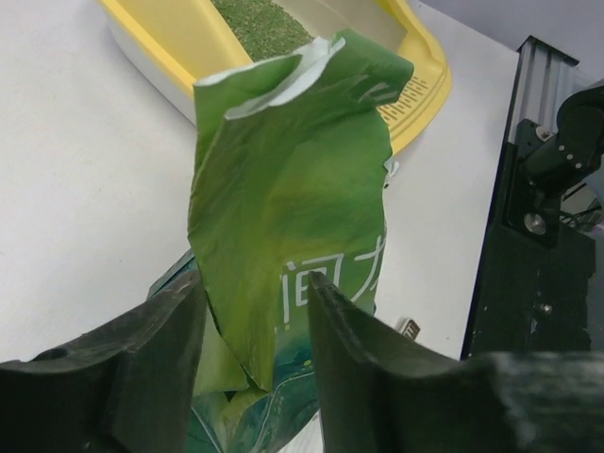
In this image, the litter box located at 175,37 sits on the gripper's left.
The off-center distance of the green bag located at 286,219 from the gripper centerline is 1.1 centimetres right.
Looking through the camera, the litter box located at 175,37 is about 34.9 centimetres away.
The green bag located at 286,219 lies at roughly 16.8 centimetres from the camera.
